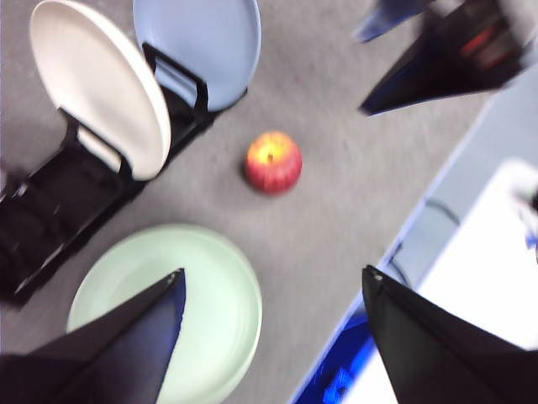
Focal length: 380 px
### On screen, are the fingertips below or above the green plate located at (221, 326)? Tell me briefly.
The fingertips appear above the green plate located at (221, 326) in the frame.

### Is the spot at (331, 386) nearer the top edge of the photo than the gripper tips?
No.

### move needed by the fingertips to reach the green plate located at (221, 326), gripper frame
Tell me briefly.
The green plate is 5.9cm left, 20.3cm down and 23.2cm forward.

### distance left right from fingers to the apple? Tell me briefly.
0.2cm left.

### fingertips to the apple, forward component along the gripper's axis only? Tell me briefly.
Close to 32.2cm.

